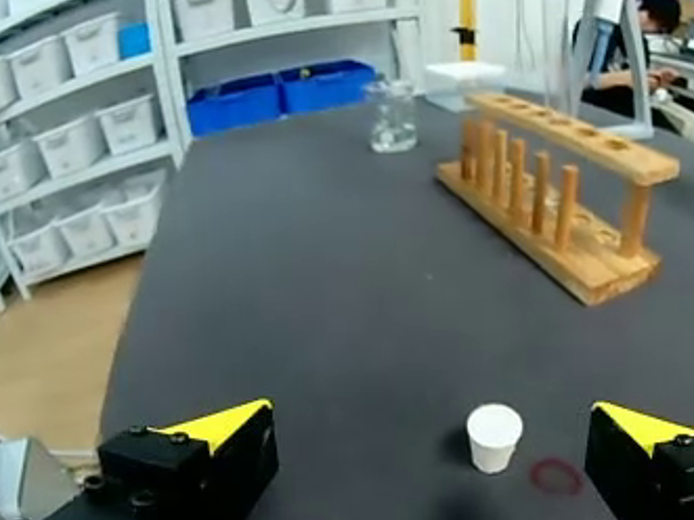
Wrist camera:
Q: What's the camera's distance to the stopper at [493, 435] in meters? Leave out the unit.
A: 0.152
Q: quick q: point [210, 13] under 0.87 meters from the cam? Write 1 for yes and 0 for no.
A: 0
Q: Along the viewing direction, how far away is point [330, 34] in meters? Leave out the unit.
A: 2.246
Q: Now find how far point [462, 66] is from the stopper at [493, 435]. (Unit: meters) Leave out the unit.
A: 0.720
